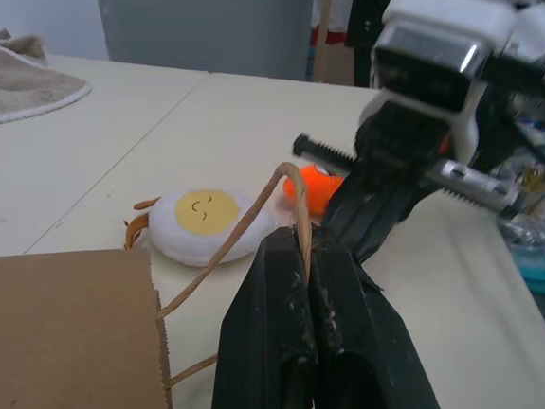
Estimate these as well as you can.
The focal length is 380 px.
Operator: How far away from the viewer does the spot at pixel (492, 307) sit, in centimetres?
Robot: Around 27.8 cm.
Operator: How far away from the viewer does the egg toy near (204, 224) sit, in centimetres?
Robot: I'd estimate 27.1 cm.
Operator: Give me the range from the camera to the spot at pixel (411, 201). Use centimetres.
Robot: Depth: 20.3 cm.
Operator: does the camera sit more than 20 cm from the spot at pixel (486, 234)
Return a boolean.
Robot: True
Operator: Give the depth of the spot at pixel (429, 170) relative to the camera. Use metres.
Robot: 0.189 m from the camera.
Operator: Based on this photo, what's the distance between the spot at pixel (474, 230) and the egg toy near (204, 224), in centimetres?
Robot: The distance is about 25.0 cm.
